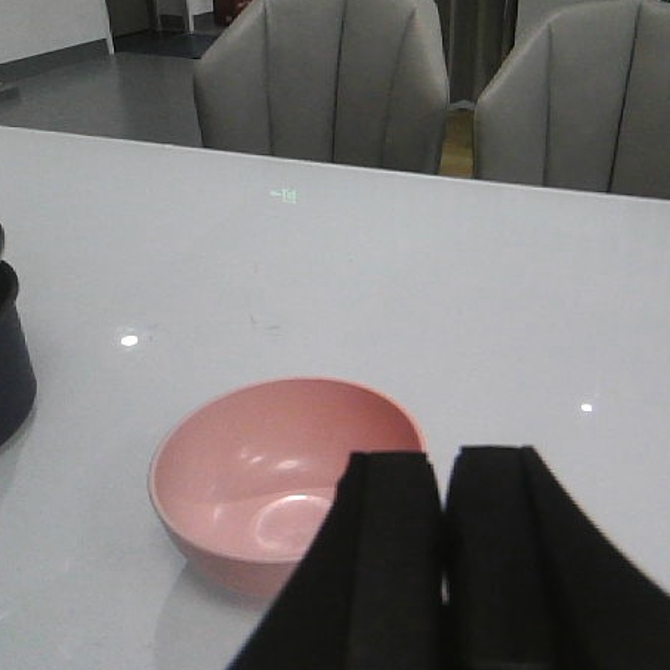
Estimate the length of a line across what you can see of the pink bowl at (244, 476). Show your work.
Physical size ≈ 13.0 cm
Edge pixels: (182, 553), (355, 385)
Size in the image = √((355 - 182)² + (553 - 385)²) = 241 px
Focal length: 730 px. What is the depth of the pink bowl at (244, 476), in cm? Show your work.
Distance from the camera = focal length · physical size / size in the image = 730 · 13.0 / 241 = 39.4 cm
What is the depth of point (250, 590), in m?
0.323
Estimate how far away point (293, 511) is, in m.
0.394
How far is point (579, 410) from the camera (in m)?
0.497
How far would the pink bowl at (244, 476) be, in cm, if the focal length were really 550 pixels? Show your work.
Distance from the camera = focal length · physical size / size in the image = 550 · 13.0 / 241 = 29.7 cm
